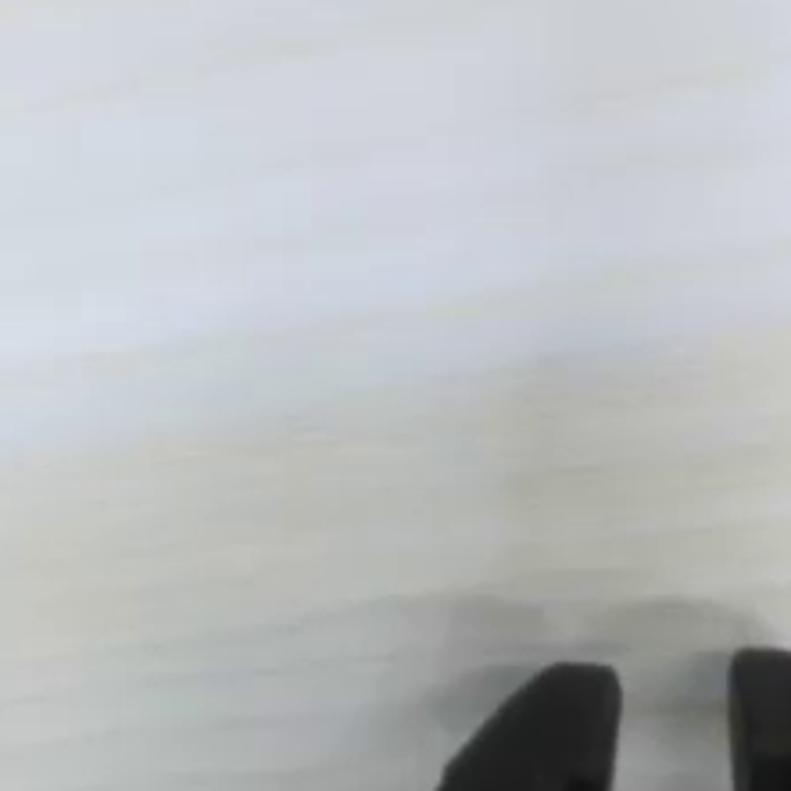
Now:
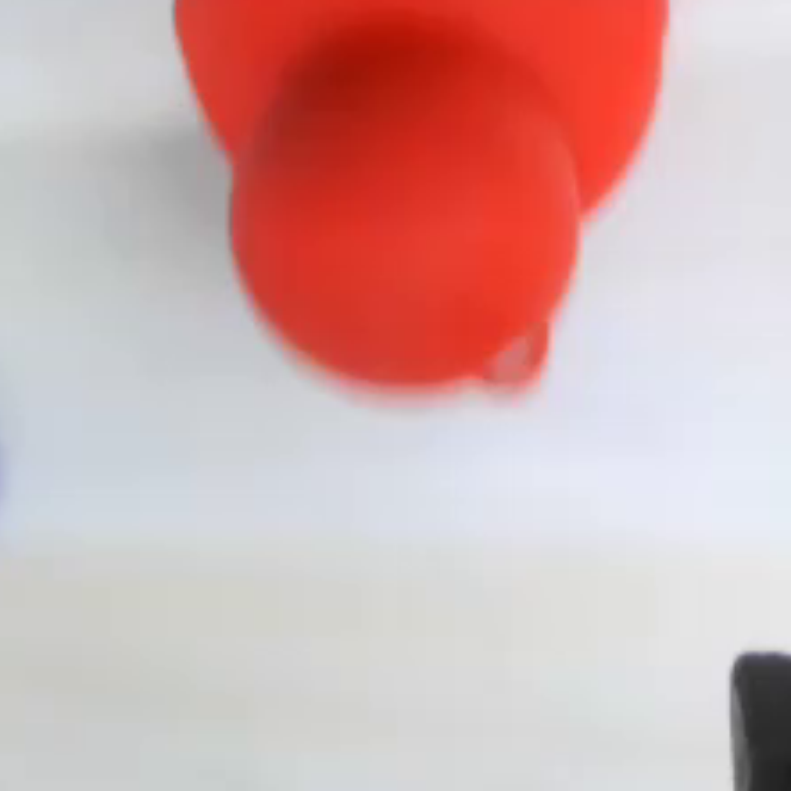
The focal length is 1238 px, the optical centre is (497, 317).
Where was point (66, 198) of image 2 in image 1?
out of view
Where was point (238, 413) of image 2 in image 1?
out of view
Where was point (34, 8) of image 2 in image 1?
out of view
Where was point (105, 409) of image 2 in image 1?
out of view
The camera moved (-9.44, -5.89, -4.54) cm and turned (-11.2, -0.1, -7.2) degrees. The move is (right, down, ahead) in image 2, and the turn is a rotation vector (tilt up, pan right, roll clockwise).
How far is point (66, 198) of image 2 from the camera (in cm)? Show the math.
In image 1: out of view, so can't triangulate
Depth by eye ≈ 18.0 cm
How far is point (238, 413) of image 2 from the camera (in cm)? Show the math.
In image 1: out of view, so can't triangulate
Depth by eye ≈ 18.3 cm
